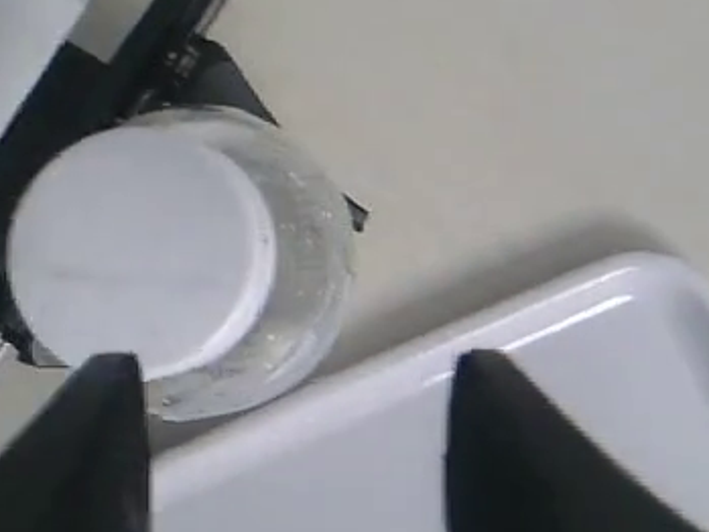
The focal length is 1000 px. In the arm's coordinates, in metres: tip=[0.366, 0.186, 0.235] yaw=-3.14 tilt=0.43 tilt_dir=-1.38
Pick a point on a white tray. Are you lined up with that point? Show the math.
White tray: pixel (299, 530)
Going straight down, the gripper lands at: (323, 337)
Gap right in the image ≈ -0.012 m
Gap up in the image ≈ -0.090 m
Image right, in the arm's axes = (cos(yaw), sin(yaw)) = (cos(-3.14), sin(-3.14)) = (-1.000, -0.002)
Image up, in the arm's axes = (-sin(yaw), cos(yaw)) = (0.002, -1.000)
Move = gap right × image right + gap up × image up = -0.012 × (-1.000, -0.002) + (-0.090) × (0.002, -1.000) = (0.012, 0.090) m
Goal = tip + move = (0.366, 0.186) + (0.012, 0.090) = (0.378, 0.276) m
Length of the move = √(0.012² + 0.090²) = 0.091 m
Lined up (within 0.02 m)? 0.091 ≥ 0.02, so no
